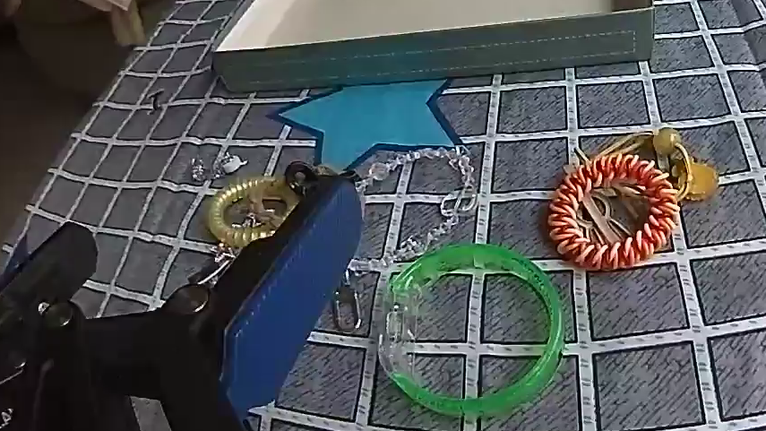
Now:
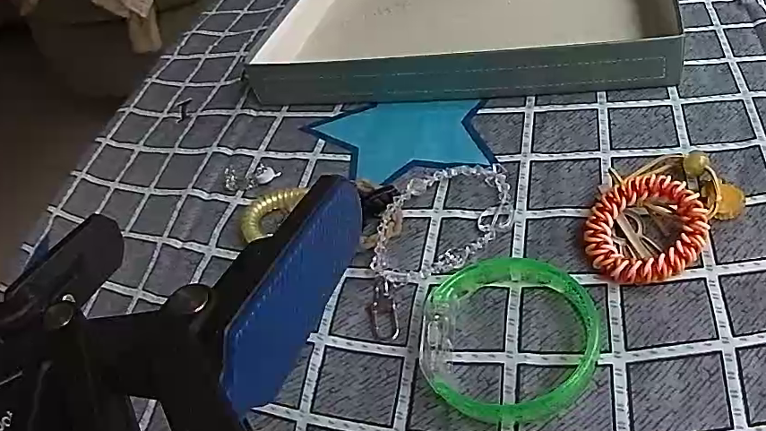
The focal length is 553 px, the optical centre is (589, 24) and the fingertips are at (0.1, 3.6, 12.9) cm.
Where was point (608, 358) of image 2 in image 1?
[573, 348]
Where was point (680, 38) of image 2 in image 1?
[650, 10]
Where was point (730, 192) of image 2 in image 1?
[702, 171]
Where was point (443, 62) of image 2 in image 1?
[408, 42]
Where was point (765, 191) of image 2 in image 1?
[740, 169]
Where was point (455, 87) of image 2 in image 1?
[420, 67]
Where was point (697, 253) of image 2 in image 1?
[666, 236]
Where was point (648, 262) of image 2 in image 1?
[614, 247]
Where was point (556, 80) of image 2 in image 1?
[523, 57]
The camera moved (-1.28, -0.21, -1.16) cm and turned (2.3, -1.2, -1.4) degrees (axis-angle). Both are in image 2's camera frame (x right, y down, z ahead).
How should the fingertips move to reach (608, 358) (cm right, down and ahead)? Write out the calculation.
In image 1: (573, 348)
Lens distortion: too large to triangulate
Estimated depth ~ 19.1 cm
Right of the camera ~ 0.7 cm
Down from the camera ~ 13.3 cm
Offset = (right, down, depth) - fingertips = (0.7, 13.3, 19.1) - (0.1, 3.6, 12.9) = (0.6, 9.7, 6.2) cm
Between the fingers? no
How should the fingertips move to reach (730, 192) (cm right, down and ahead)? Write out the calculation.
In image 1: (702, 171)
Lens distortion: too large to triangulate
Estimated depth ~ 25.3 cm
Right of the camera ~ 6.8 cm
Down from the camera ~ 8.1 cm
Offset = (right, down, depth) - fingertips = (6.8, 8.1, 25.3) - (0.1, 3.6, 12.9) = (6.7, 4.5, 12.4) cm
Between the fingers? no
